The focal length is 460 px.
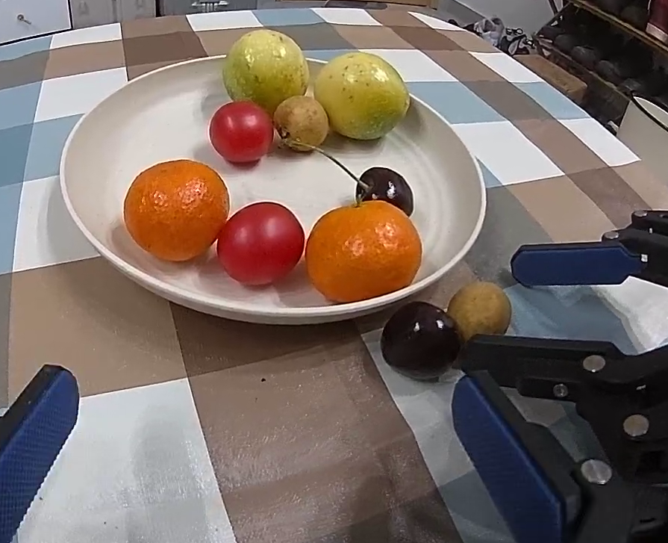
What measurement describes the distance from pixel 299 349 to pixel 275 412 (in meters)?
0.032

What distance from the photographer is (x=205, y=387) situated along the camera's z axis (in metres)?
0.176

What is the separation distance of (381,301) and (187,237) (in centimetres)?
8.7

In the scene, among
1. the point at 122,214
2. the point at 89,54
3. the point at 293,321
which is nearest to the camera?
the point at 293,321

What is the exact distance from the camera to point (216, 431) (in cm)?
16.5

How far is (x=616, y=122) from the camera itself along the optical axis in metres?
1.491

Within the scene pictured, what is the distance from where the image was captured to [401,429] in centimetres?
18.0

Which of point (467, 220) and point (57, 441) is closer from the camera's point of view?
point (57, 441)

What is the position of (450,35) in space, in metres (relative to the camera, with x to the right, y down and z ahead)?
(0.163, -0.303, 0.534)

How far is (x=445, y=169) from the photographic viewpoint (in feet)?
0.913

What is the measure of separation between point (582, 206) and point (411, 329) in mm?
221

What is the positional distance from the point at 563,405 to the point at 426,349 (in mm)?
84

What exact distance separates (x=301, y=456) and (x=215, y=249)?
0.108 meters

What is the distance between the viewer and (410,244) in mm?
188

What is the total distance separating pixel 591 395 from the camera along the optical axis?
5.16 inches

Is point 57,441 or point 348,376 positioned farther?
point 348,376

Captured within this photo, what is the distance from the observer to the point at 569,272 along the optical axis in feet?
0.707

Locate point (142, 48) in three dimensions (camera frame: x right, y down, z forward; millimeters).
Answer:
(-180, -216, 378)

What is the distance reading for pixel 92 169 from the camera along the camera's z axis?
22.7cm

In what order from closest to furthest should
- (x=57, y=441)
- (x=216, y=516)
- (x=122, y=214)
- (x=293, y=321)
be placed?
1. (x=57, y=441)
2. (x=216, y=516)
3. (x=293, y=321)
4. (x=122, y=214)

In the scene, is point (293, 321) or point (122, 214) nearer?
point (293, 321)

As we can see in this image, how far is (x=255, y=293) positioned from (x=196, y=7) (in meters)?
1.720

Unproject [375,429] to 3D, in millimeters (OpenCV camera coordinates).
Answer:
(18, 64, 177)
